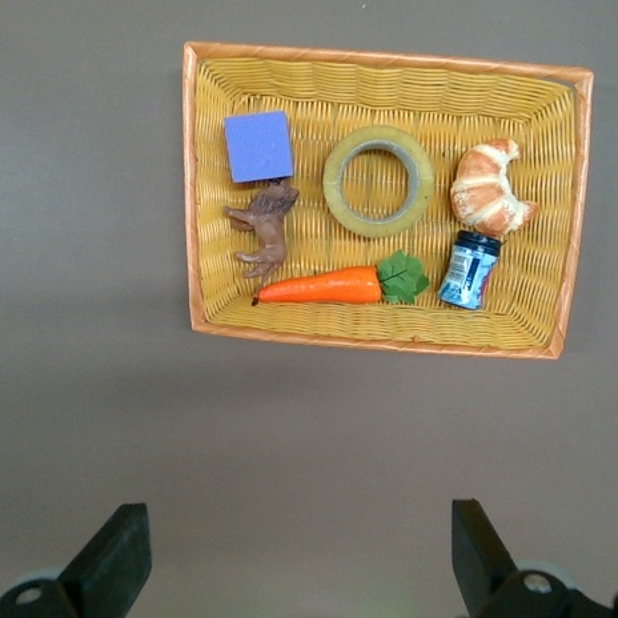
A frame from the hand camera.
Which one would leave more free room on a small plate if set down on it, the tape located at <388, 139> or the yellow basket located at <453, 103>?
the tape
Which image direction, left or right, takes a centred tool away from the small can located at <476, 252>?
left
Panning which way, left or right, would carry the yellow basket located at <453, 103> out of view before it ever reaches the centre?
left
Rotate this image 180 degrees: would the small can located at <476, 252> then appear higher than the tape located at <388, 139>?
yes
